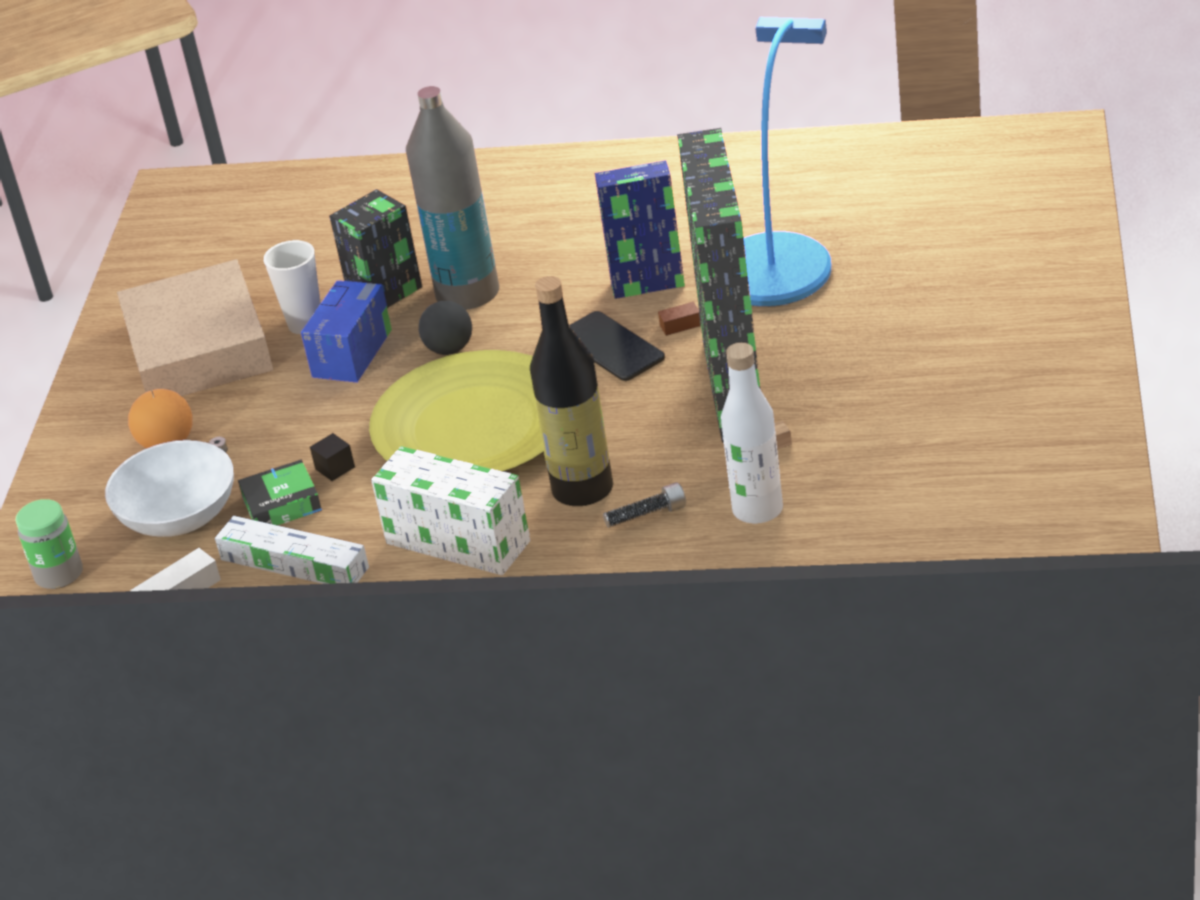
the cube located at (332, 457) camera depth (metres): 3.15
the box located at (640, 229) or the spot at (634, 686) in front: spot at (634, 686)
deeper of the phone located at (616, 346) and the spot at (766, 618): phone located at (616, 346)
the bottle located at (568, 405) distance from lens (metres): 2.98
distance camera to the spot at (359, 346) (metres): 3.32
